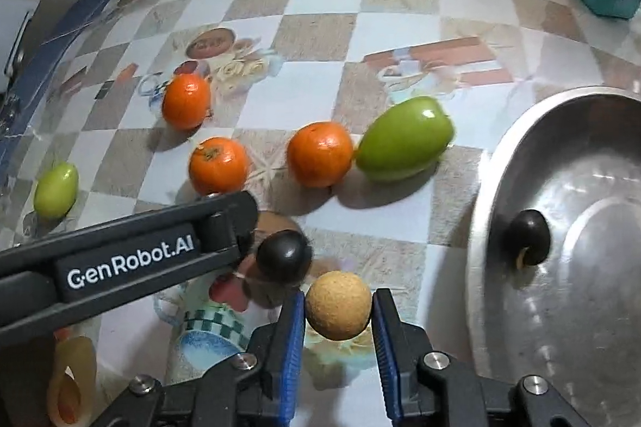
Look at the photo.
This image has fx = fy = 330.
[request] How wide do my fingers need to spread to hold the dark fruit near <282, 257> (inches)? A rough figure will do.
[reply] ~1 in
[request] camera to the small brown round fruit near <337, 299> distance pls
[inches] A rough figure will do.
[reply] ~5 in
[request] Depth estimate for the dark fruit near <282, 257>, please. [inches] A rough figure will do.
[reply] ~6 in
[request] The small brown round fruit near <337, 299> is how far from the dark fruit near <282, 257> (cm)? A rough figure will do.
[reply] ~5 cm
